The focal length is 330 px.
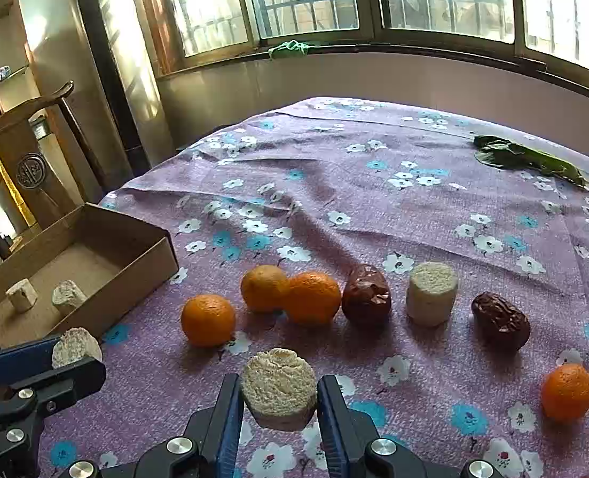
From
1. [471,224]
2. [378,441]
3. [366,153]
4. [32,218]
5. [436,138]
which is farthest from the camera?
[32,218]

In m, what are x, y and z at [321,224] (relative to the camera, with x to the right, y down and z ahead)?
(0.023, -0.012, 0.277)

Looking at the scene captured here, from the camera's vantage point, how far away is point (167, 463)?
59mm

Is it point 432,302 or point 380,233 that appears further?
point 380,233

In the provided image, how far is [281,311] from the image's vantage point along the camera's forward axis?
0.716ft

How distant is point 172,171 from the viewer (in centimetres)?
46.1

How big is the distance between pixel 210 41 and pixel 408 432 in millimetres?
2194

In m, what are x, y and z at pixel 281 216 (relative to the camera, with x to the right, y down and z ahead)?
(-0.012, -0.022, 0.317)

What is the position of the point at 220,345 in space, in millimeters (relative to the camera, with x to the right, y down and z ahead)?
(-48, 68, 200)

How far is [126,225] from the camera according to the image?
304 mm

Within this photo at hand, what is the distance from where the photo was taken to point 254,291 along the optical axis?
21.0 centimetres

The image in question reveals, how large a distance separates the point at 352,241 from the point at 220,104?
5.693 ft

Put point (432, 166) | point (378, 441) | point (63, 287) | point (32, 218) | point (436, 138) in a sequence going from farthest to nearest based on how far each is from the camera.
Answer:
1. point (32, 218)
2. point (436, 138)
3. point (432, 166)
4. point (63, 287)
5. point (378, 441)

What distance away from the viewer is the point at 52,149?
154.4 cm

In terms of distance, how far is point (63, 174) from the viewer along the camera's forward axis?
1.637 metres

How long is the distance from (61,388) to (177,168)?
0.407 metres

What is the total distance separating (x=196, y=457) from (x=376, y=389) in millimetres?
123

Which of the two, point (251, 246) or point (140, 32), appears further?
point (140, 32)

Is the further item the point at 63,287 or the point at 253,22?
the point at 253,22

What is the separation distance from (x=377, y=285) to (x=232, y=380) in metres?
0.117

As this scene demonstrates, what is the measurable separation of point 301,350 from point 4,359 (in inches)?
6.82

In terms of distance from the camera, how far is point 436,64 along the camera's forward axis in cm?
102.8

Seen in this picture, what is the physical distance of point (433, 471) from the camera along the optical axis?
0.061m
